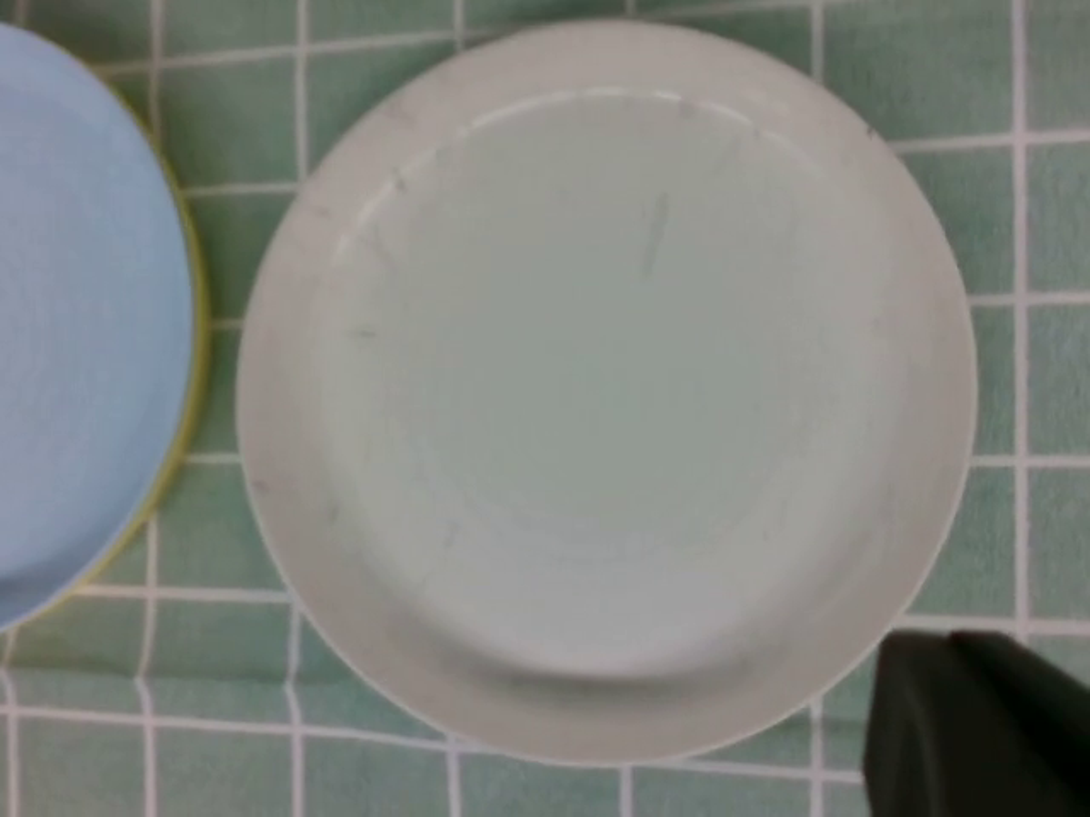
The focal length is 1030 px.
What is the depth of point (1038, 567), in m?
0.267
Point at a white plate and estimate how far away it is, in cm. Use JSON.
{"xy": [605, 383], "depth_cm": 28.9}
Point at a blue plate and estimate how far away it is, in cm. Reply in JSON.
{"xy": [77, 325], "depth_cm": 32.6}
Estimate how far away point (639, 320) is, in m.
0.287
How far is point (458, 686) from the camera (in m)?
0.289
